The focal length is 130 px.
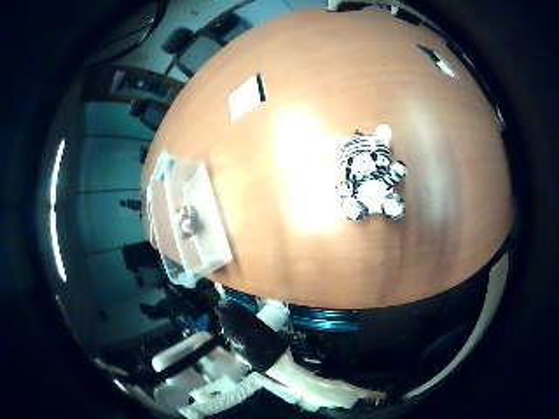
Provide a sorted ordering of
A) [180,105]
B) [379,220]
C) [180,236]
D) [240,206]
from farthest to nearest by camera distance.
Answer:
[180,105] > [240,206] > [180,236] > [379,220]

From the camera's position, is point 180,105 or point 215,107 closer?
point 215,107

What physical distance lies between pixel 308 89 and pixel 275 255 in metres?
0.47

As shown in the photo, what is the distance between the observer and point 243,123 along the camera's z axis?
0.38m

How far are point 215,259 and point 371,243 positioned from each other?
43.2cm

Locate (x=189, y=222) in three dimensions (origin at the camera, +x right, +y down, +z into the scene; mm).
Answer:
(-261, 49, 339)

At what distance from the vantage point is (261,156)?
0.35 metres

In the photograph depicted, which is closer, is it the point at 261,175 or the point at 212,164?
the point at 261,175

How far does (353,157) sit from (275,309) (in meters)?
0.50

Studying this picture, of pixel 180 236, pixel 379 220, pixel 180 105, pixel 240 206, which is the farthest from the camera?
pixel 180 105

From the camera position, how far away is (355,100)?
0.22m

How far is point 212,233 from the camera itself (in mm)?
398

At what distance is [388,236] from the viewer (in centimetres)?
22.0

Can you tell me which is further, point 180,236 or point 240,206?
point 240,206

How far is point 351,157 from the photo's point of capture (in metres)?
0.20

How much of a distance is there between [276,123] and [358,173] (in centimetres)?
26.2

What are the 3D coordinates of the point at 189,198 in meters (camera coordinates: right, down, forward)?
(-0.282, -0.025, 0.367)

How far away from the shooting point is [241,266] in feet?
1.38

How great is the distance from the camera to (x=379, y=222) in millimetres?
229

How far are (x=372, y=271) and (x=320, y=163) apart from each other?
27.4 cm

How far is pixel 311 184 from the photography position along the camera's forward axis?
0.29 m

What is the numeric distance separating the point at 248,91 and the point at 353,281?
0.66m

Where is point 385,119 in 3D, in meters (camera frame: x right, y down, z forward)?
(0.233, -0.190, 0.200)
